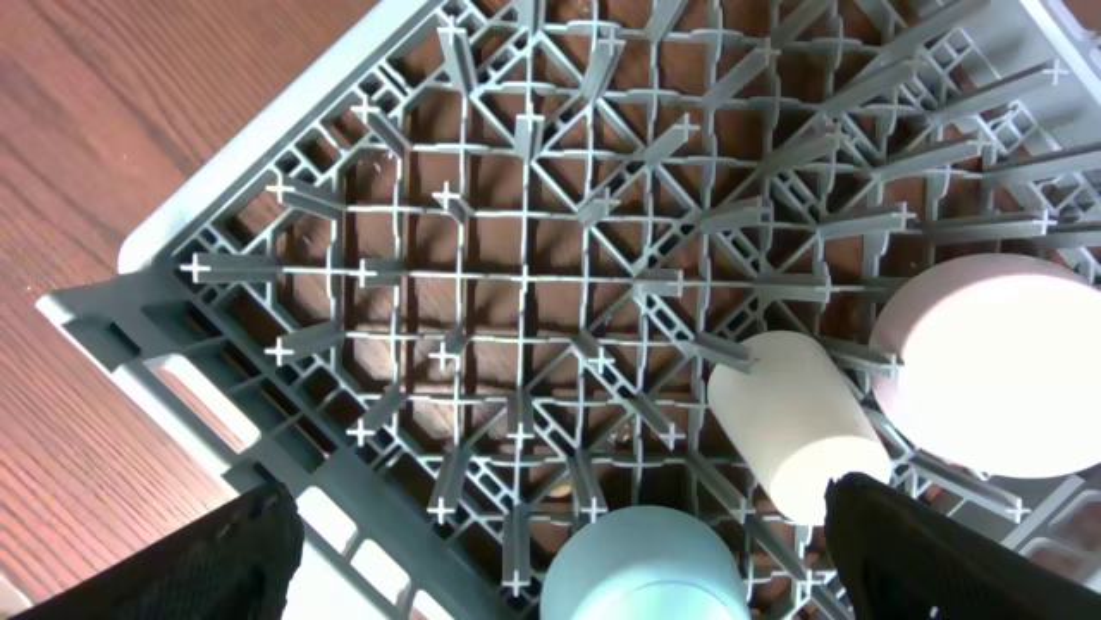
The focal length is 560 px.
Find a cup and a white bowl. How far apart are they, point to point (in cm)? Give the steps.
Cup: at (795, 427), depth ≈ 26.6 cm
White bowl: at (996, 365), depth ≈ 27.0 cm
Offset across the image ≈ 10.5 cm
Depth offset = 27.0 - 26.6 = 0.4 cm
Straight-line distance = √(offset across the image² + depth offset²) = √(10.5² + 0.4²) = 10.5 cm
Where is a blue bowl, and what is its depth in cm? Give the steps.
Location: (645, 565)
Edges: (553, 563), (735, 563)
Span in the image = 735 - 553 = 182 px
Actual span ≈ 10.0 cm
Depth = focal length × actual span / span in the image = 560 × 10.0 / 182 = 30.8 cm
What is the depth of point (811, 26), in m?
0.343
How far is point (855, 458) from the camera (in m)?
0.259
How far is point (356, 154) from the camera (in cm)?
33.0
